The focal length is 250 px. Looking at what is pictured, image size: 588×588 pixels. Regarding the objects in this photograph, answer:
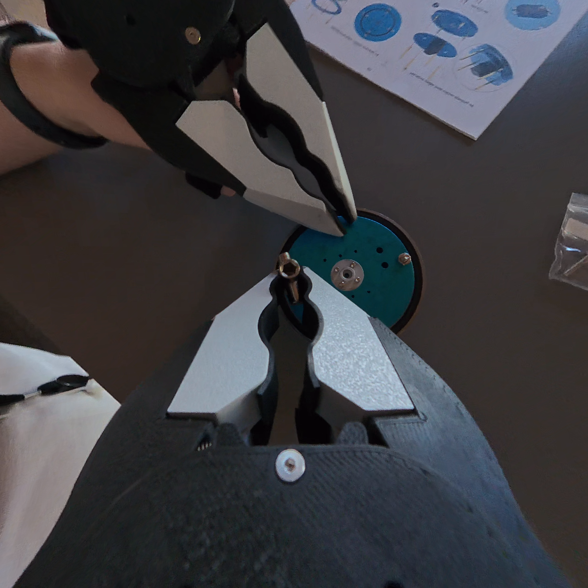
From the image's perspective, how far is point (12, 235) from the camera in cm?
22.1

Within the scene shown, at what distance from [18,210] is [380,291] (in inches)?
12.67

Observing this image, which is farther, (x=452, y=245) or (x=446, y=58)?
(x=446, y=58)

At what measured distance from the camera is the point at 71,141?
0.17 m

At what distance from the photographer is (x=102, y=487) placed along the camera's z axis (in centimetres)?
5.0

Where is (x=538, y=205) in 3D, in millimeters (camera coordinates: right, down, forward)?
(171, -62, 173)

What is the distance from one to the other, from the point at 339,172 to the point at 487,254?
121mm

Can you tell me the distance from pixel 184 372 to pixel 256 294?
46 millimetres

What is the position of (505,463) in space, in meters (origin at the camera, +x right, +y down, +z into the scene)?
(0.127, 0.102, 0.148)

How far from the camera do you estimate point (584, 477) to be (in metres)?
0.14

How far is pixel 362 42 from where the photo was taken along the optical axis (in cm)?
21.3

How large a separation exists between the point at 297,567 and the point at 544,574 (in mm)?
41

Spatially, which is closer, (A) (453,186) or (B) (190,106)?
(B) (190,106)

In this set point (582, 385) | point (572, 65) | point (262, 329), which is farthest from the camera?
point (572, 65)

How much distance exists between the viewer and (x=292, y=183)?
13.1cm

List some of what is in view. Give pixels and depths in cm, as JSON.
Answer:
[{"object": "small silver socket wrench", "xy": [290, 280], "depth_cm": 12.5}]

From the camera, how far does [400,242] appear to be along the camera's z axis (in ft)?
0.51

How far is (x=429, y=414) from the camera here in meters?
0.06
